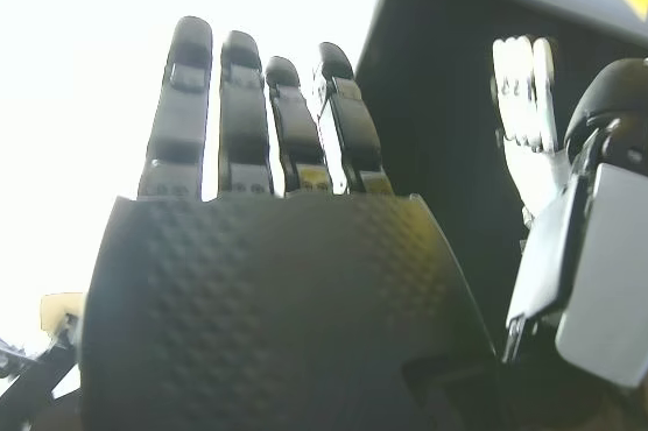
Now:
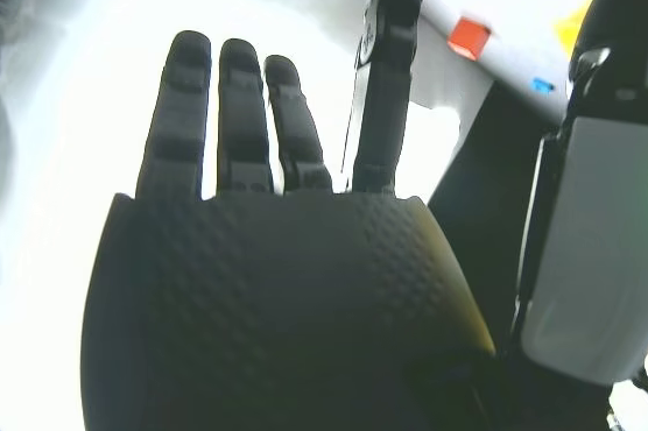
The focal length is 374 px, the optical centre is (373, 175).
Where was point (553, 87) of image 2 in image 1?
out of view
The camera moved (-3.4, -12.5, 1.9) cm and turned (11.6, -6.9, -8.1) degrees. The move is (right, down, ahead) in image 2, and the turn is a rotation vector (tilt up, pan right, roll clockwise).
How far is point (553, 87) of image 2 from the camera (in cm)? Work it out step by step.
Match in image 1: out of view, so can't triangulate
Depth by eye ≈ 53.6 cm
